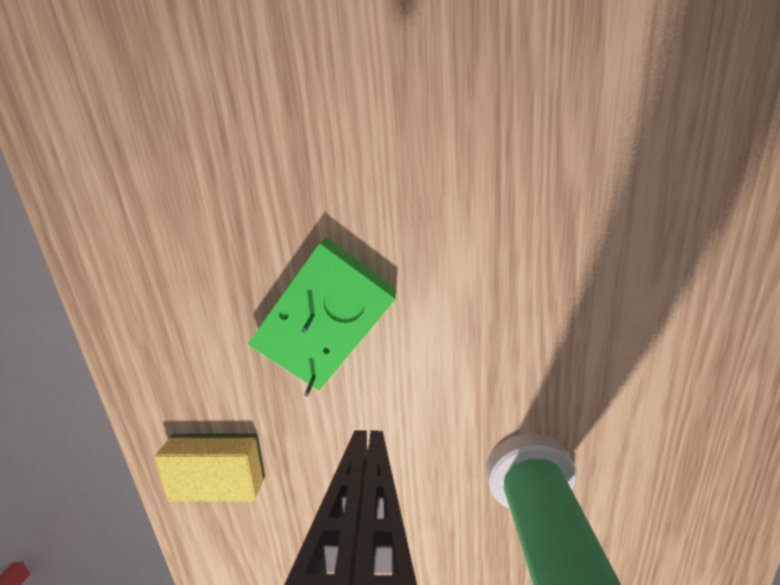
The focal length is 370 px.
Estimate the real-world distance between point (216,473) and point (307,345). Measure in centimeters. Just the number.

18

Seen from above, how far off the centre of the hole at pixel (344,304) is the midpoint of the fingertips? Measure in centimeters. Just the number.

4

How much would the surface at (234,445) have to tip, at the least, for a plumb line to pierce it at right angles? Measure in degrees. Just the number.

90

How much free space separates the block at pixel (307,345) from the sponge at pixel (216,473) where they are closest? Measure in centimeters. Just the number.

10

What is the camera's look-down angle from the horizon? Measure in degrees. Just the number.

71

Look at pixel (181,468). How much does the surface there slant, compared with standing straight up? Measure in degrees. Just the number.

90

